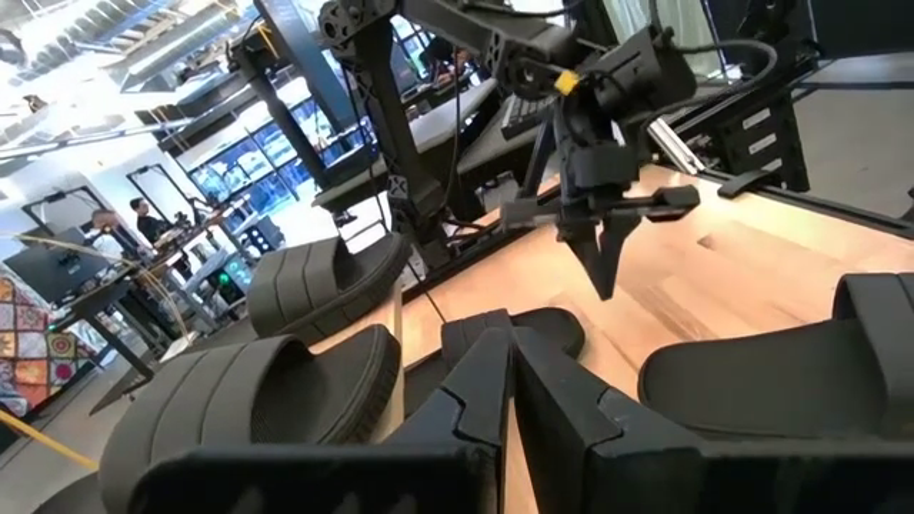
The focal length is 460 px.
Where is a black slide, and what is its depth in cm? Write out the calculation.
Position in the image: (319, 286)
Edge pixels: (249, 307), (399, 273)
Size in the image = √((399 − 249)² + (307 − 273)²) = 154 px
Actual size ≈ 12.9 cm
Depth = focal length × actual size ÷ size in the image = 460 × 12.9 ÷ 154 = 38.5 cm
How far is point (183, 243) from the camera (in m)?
4.72
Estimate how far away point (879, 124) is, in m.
2.15
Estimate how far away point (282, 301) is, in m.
0.38
